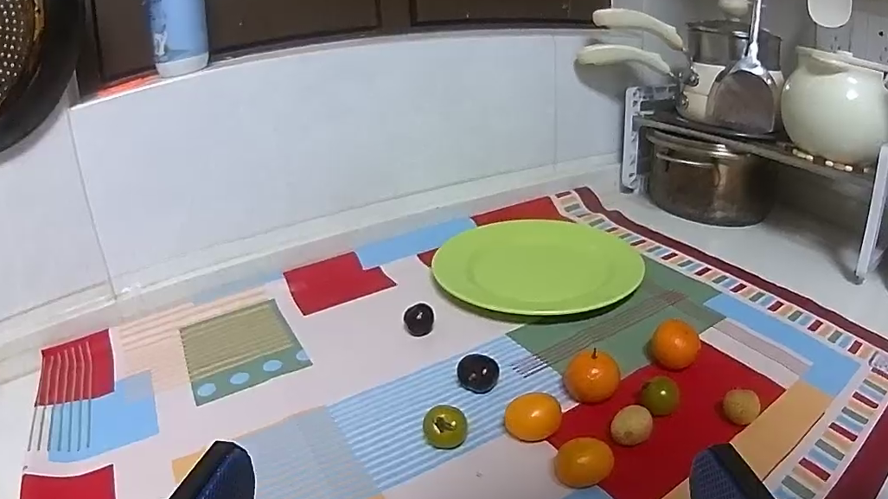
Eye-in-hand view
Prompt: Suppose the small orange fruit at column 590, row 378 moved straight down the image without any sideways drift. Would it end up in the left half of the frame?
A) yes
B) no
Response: B

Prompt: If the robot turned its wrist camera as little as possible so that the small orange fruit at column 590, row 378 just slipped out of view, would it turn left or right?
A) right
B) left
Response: B

